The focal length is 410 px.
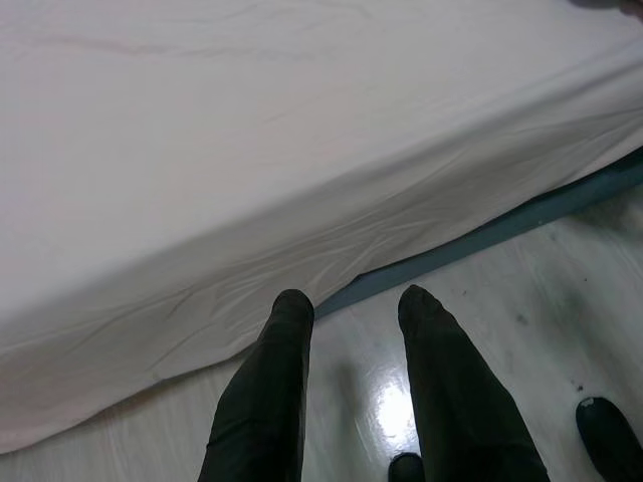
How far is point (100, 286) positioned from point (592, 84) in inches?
16.72

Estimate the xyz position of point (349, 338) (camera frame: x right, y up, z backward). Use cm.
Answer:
(3.4, -16.5, -69.1)

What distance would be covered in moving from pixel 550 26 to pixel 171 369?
1.658 feet

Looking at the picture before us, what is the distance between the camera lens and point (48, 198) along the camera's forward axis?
12.43 inches

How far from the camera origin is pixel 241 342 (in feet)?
1.58

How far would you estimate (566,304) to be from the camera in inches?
27.10

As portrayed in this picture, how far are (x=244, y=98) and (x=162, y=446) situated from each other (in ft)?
1.86

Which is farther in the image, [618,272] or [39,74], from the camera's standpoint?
[618,272]

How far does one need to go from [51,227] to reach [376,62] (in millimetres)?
287

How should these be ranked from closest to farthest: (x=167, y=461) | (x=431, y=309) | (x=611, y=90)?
(x=431, y=309)
(x=611, y=90)
(x=167, y=461)

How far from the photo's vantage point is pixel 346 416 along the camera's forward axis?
64.6 centimetres

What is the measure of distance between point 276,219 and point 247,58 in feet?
0.48

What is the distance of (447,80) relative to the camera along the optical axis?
0.33 meters

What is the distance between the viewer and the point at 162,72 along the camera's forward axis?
351 millimetres

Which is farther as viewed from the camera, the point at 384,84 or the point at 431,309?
the point at 384,84

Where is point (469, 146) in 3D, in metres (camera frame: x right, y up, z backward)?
(0.116, 0.078, -0.339)

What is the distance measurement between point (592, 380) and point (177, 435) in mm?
656

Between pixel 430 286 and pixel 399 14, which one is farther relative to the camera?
pixel 430 286

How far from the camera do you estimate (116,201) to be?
313 millimetres

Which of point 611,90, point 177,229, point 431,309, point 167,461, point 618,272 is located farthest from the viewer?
point 618,272

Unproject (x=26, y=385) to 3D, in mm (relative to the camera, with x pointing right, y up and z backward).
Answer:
(-274, -130, -368)

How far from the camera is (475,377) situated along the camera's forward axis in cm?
7.0

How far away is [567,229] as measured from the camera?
2.428ft
